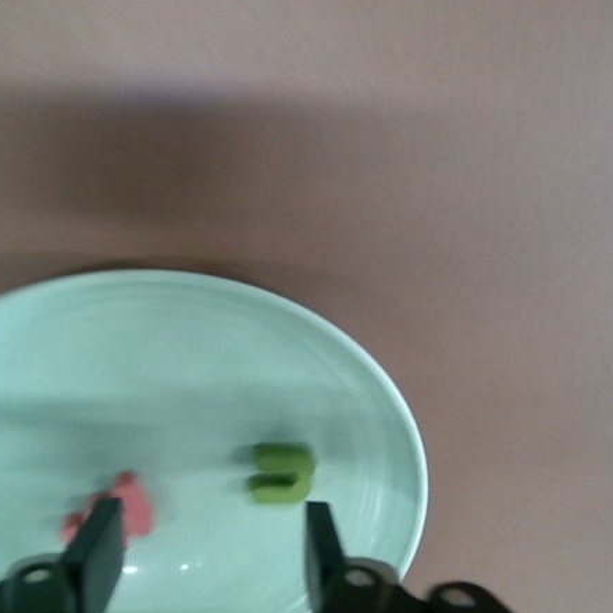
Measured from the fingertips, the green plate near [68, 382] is 2.7 in away.
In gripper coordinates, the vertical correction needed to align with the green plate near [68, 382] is 1.6 in up.
